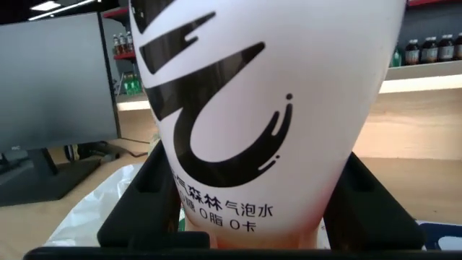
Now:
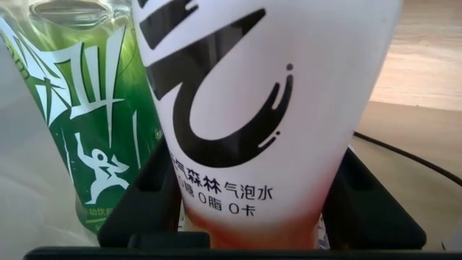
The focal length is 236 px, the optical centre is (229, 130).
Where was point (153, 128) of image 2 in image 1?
hidden
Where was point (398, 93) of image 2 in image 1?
[380, 149]
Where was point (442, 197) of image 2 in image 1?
hidden
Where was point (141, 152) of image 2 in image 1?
hidden
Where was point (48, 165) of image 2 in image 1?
hidden
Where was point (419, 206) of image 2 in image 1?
hidden
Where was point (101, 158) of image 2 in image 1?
hidden
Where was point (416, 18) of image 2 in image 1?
[378, 98]
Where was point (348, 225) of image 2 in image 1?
on the gripper
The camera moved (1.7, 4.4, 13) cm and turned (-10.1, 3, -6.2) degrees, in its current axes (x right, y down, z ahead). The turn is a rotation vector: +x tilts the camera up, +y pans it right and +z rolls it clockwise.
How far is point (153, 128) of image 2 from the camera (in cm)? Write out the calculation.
In image 1: hidden, so can't triangulate
Estimated depth ≈ 14.0 cm
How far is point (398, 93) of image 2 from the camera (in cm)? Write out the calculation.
In image 1: (380, 149)
Lens distortion: small
Without the rotation = (380, 149) rotated by (10.1, -3, 6.2) degrees = (362, 122)
Shift in x = 362 − 398 = -36 px
Pixels from centre = 362 − 229 = 133 px
Depth = (focal length × move right − pixels from centre × move ahead) ÷ shift = (236 × 1.7 − 133 × 13) ÷ (-36) = (401.2 − 1729) ÷ (-36) = -1327.8 ÷ (-36) = 36.9 cm
